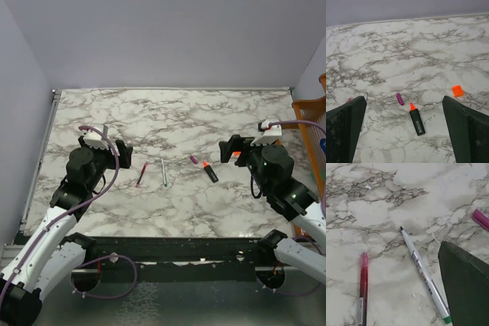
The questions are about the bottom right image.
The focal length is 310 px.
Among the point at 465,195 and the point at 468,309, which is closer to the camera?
the point at 468,309

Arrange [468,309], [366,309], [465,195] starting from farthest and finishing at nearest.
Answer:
[465,195]
[366,309]
[468,309]

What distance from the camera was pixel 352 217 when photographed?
40.5 cm

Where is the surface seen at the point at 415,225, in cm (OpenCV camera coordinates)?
(1.0, -2.7, 43.2)

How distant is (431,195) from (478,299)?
36.4 cm

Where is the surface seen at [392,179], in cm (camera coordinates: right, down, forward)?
(-2.3, -9.8, 45.0)

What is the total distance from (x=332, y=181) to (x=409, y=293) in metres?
0.186

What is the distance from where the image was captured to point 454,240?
44.2cm

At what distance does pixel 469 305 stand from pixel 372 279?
0.274 metres

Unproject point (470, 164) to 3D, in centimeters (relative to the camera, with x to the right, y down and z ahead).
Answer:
(10.3, -13.2, 51.1)

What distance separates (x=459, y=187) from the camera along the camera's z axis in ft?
1.591

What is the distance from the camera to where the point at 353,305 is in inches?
14.26

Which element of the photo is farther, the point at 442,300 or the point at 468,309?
the point at 442,300

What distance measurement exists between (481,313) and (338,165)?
1.220ft

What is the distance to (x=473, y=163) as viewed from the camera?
51.4 cm

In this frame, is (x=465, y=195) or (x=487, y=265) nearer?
(x=487, y=265)

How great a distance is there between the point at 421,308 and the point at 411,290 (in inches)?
0.95

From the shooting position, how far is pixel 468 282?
117 millimetres

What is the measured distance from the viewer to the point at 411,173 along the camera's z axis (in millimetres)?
466

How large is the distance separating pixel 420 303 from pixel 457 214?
0.148 m

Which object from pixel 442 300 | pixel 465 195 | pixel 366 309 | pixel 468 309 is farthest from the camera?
pixel 465 195

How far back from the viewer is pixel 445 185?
1.566 ft

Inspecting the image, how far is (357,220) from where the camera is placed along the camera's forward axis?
0.405 m
